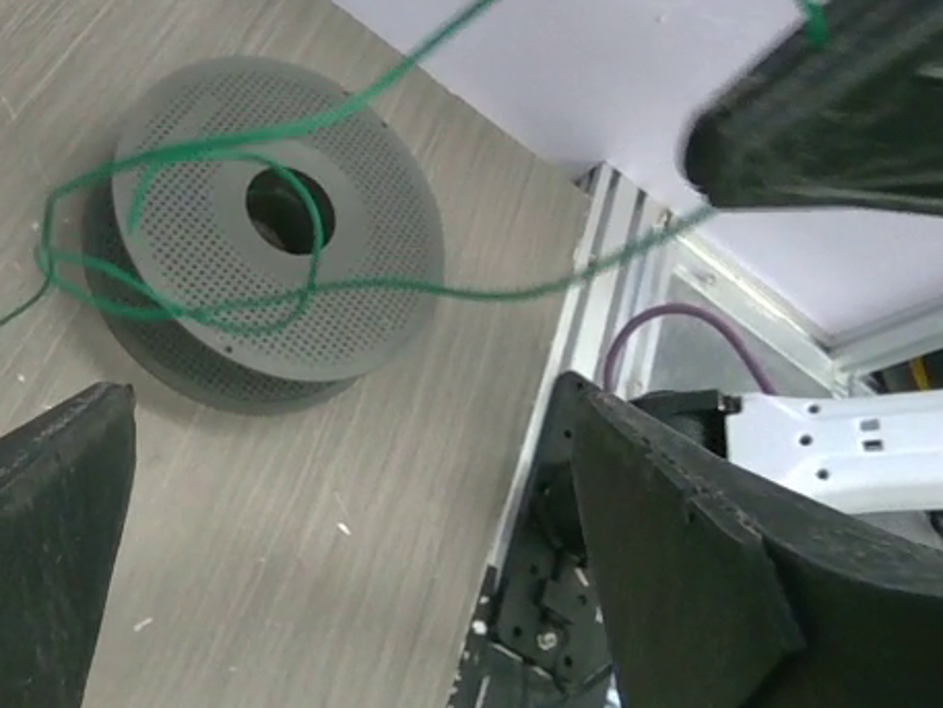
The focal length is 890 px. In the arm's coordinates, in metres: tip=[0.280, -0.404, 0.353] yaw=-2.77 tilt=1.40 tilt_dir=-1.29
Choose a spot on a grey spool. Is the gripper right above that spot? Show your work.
Grey spool: at (215, 246)
Where the gripper would land: (25, 652)
Gap right in the image ~ 0.049 m
Gap up in the image ~ 0.191 m
Image right, in the arm's axes = (cos(yaw), sin(yaw)) = (cos(-2.77), sin(-2.77)) = (-0.932, -0.363)
Image up, in the arm's axes = (-sin(yaw), cos(yaw)) = (0.363, -0.932)
Move = gap right * image right + gap up * image up = 0.049 * (-0.932, -0.363) + 0.191 * (0.363, -0.932) = (0.024, -0.196) m
New position = tip + move = (0.280, -0.404) + (0.024, -0.196) = (0.304, -0.600) m
Length of the move = sqrt(0.024**2 + (-0.196)**2) = 0.197 m
Lined up (within 0.02 m)? 0.197 >= 0.02, so no
